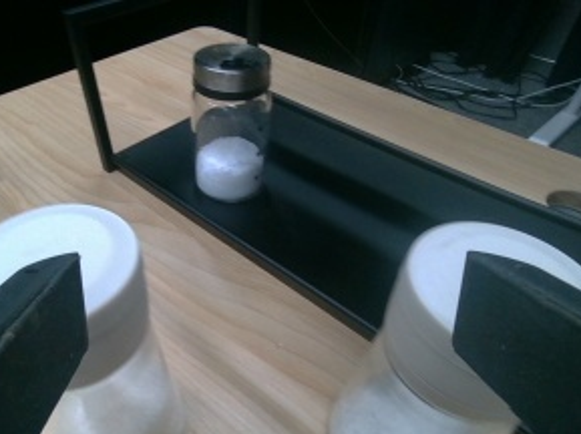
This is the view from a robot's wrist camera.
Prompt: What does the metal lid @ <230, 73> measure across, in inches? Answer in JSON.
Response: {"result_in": 1.9}

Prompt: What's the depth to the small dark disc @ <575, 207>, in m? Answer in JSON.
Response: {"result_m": 0.352}

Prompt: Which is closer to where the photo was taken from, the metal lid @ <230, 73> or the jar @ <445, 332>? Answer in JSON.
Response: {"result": "jar"}

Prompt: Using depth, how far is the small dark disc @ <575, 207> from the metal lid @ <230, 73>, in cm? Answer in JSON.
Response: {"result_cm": 30.3}

